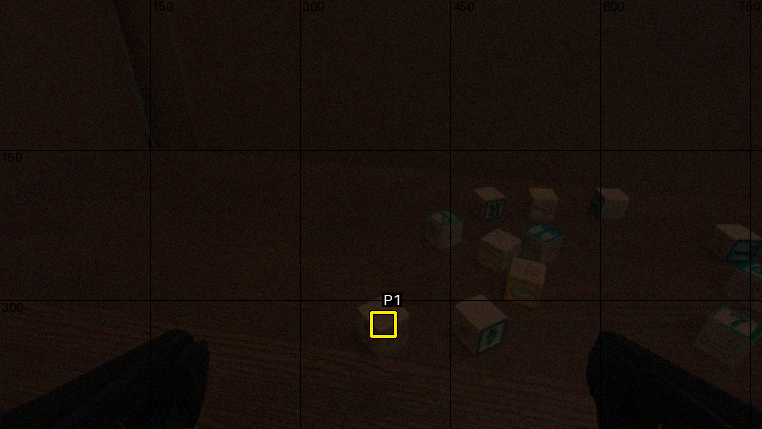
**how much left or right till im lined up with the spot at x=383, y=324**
The left-right offset of the spot at x=383, y=324 with respect to the end effector is 2 millimetres right.

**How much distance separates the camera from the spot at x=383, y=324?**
In camera coordinates, the spot at x=383, y=324 has a depth of 288 millimetres.

